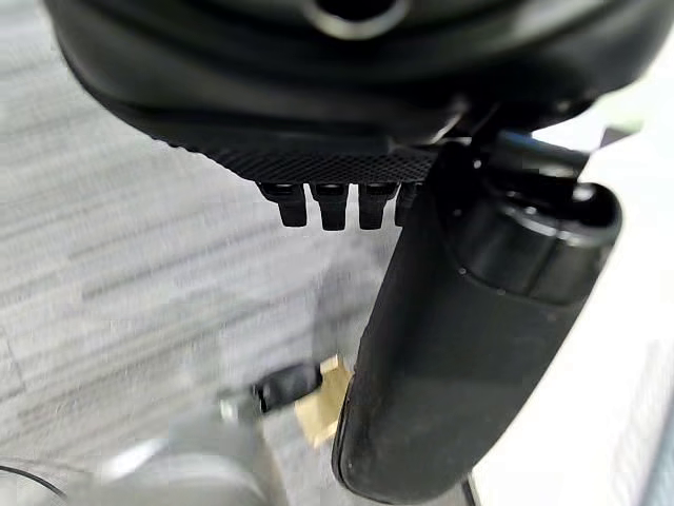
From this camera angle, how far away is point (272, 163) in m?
0.081

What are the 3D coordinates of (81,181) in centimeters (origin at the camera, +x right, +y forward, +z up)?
(-50.1, 59.0, 15.5)

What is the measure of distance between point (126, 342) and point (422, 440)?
638 millimetres

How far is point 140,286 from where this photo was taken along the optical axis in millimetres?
575

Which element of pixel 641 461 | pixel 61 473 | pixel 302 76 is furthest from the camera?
pixel 61 473

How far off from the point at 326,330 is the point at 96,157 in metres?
0.547

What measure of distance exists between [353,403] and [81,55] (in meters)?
0.089

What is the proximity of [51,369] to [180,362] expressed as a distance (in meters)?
0.203

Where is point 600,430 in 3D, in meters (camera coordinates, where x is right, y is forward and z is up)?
(0.225, 0.288, -0.149)

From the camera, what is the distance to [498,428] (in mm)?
64

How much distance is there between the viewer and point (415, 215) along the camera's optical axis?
64 mm

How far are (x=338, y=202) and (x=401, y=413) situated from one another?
0.088 metres

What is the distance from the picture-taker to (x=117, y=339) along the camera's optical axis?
1.818 ft

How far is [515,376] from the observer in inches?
2.23

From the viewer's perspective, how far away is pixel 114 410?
1.759 feet

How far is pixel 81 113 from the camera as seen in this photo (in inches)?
24.26

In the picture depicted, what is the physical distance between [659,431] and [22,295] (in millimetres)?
887

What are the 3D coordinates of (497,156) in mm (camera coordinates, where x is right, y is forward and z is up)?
(25, 54, 18)

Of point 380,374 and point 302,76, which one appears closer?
point 302,76

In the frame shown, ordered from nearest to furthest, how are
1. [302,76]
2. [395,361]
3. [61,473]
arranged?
[302,76] → [395,361] → [61,473]

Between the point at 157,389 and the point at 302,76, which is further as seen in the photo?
the point at 157,389

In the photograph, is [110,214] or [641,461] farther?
[110,214]

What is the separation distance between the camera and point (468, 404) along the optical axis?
0.211 feet
